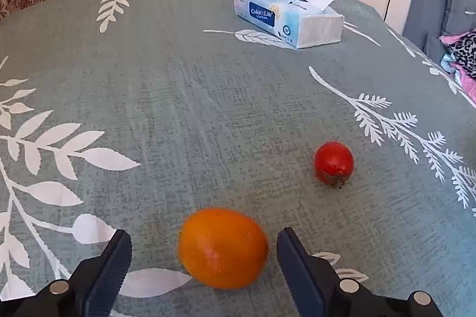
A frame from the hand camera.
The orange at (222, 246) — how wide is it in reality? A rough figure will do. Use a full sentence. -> The orange at (222, 246) measures 40 mm across.
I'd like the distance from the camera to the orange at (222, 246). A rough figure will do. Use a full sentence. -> Relative to the camera, the orange at (222, 246) sits at a depth of 107 mm.
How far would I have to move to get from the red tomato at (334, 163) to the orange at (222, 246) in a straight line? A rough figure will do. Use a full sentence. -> A straight line from the red tomato at (334, 163) to the orange at (222, 246) would be 90 mm long.
